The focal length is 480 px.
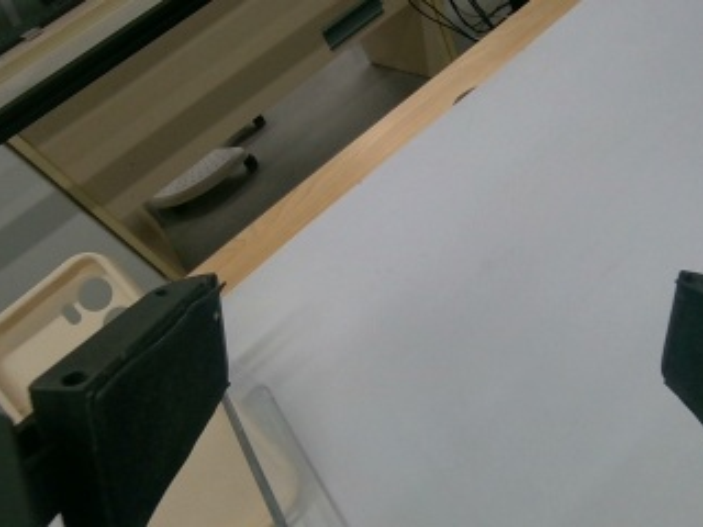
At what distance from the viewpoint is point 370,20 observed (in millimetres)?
1462

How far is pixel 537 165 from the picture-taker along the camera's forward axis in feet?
1.056

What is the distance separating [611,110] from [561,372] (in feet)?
0.681

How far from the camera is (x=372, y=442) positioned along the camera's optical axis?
0.247m

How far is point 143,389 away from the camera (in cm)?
7.2

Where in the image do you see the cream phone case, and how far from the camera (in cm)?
(42,323), 26.0 cm

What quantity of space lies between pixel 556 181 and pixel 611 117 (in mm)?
69

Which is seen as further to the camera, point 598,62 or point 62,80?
point 62,80

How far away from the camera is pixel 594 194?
11.14 inches

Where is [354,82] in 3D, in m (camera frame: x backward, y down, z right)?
(-2.063, -0.787, 0.019)

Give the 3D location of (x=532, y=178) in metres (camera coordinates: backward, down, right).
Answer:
(-0.316, -0.058, 0.124)

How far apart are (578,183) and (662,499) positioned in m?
0.190

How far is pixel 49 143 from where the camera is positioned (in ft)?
3.959

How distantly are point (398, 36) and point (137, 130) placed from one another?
3.383ft

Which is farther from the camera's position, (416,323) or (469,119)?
(469,119)

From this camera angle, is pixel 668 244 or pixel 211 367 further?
pixel 668 244

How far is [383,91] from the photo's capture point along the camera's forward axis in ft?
6.246

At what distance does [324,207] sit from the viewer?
44.3cm
